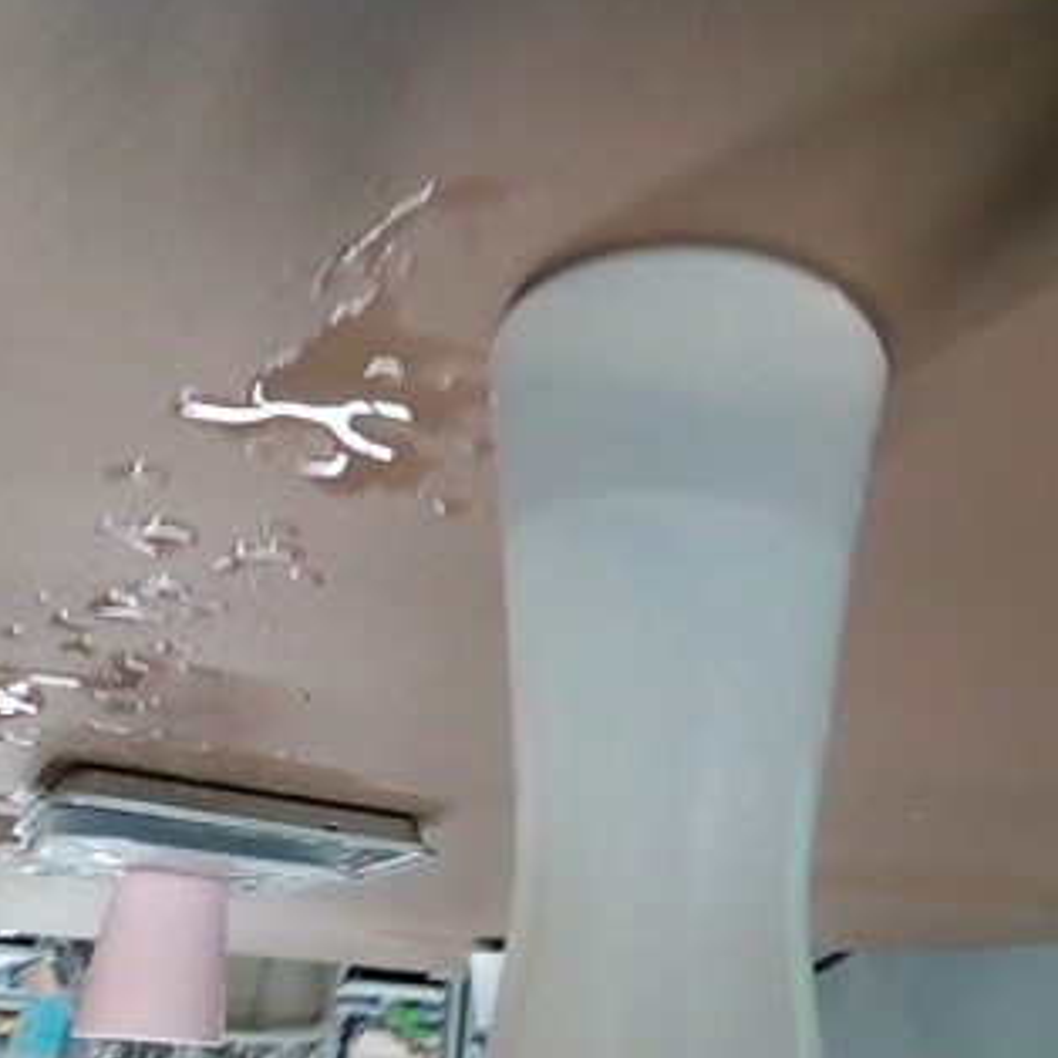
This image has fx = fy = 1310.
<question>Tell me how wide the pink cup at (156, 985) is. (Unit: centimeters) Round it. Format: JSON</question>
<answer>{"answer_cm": 6}</answer>
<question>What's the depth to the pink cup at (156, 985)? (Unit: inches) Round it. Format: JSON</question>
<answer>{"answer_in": 25}</answer>
